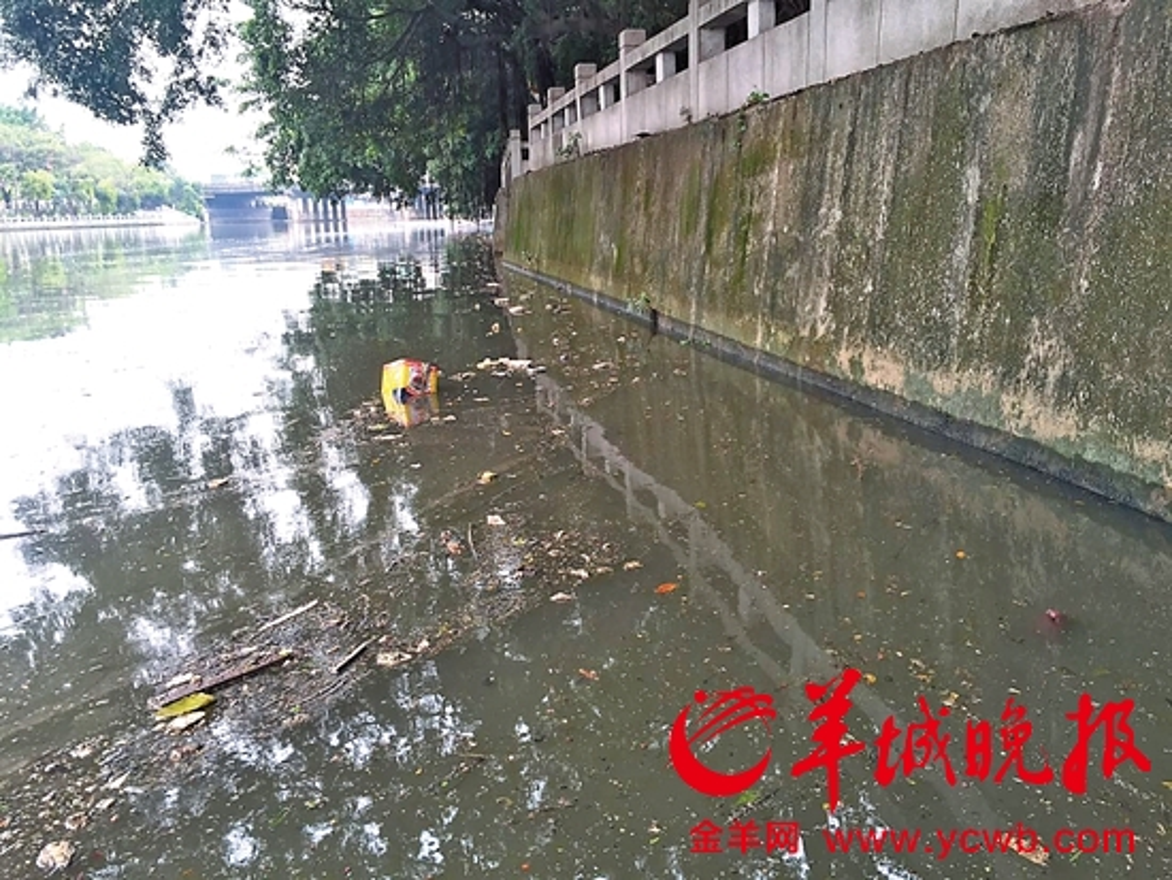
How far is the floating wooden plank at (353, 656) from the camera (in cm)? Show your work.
Endpoints: (333, 673), (373, 637)
Real size ~ 17.3 cm
Apparent size = sqrt((373 - 333)**2 + (673 - 637)**2) = 54 px
Focal length ~ 890 px
Distance = focal length * real size / apparent size = 890 * 17.3 / 54 = 285.1 cm
